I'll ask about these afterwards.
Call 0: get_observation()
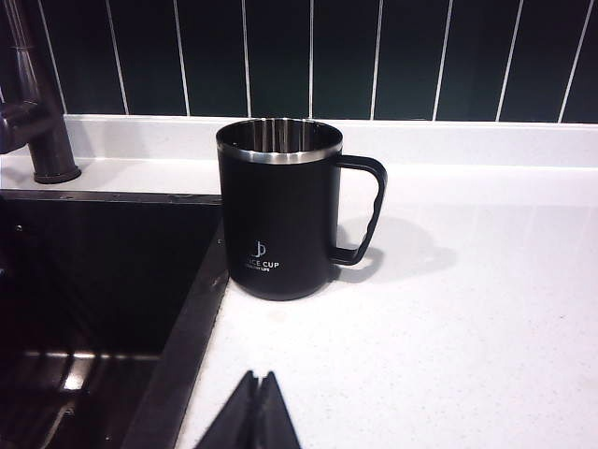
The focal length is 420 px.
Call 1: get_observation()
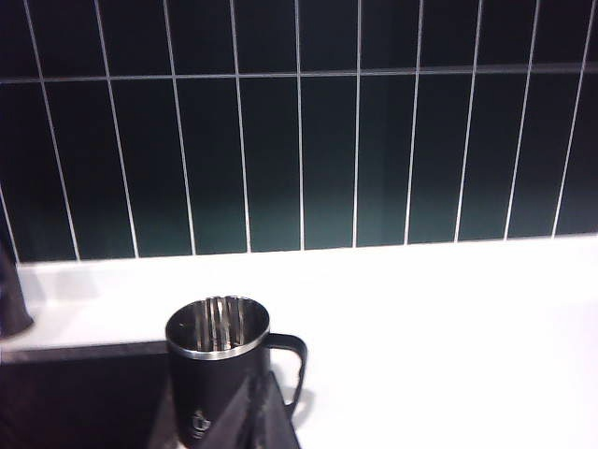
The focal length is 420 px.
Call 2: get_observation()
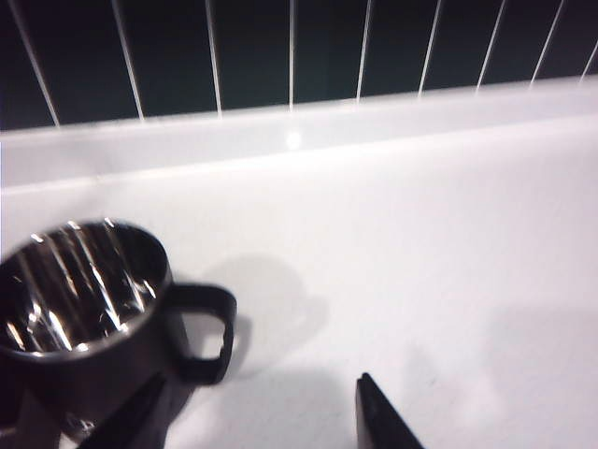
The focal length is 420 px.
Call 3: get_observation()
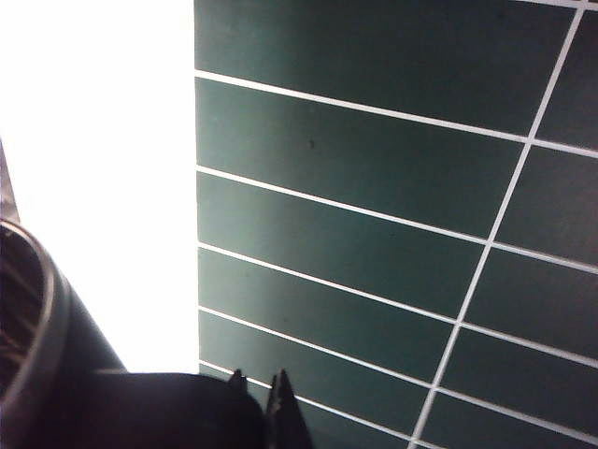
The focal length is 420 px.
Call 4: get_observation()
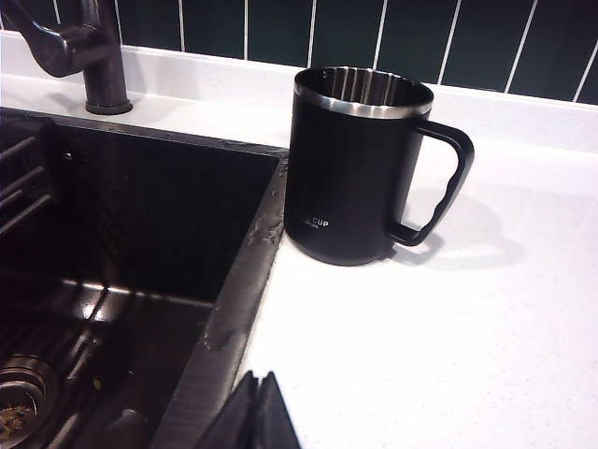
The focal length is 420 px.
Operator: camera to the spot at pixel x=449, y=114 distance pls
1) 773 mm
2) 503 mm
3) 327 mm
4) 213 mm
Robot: 2
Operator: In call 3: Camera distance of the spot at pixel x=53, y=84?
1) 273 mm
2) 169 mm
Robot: 1
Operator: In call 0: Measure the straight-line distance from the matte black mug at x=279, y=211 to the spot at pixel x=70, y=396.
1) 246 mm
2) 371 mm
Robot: 2
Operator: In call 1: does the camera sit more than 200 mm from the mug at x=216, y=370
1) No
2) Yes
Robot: 2
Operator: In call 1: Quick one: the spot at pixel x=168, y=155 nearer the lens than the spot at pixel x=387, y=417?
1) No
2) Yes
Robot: 1
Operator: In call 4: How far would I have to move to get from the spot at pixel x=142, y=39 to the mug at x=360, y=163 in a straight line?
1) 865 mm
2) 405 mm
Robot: 2
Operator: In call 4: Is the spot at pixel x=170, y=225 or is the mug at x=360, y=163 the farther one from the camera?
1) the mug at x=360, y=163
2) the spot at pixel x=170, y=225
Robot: 2
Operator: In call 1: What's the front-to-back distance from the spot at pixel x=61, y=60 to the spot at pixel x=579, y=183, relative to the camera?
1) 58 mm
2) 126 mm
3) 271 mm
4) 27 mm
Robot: 2
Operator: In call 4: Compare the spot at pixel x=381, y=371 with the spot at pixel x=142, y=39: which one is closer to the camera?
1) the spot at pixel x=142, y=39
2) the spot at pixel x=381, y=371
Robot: 2
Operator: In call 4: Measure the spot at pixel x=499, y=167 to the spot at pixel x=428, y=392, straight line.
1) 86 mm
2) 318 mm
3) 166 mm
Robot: 2
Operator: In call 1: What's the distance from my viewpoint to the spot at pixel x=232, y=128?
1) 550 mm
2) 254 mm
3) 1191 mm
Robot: 1
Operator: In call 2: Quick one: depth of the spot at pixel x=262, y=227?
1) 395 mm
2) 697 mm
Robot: 1
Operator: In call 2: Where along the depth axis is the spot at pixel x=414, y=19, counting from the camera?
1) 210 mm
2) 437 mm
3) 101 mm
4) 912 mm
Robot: 2
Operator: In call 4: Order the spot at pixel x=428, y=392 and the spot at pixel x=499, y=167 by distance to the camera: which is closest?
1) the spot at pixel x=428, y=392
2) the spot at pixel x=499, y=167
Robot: 1
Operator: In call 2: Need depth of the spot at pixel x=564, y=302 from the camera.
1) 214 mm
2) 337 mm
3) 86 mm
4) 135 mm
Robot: 2
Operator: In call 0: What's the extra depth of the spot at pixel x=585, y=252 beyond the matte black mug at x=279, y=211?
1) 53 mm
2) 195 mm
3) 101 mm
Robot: 3
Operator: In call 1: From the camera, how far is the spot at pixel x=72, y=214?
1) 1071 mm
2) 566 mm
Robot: 2
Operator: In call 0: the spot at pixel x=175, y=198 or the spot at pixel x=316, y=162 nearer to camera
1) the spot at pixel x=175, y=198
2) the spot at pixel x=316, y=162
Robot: 2
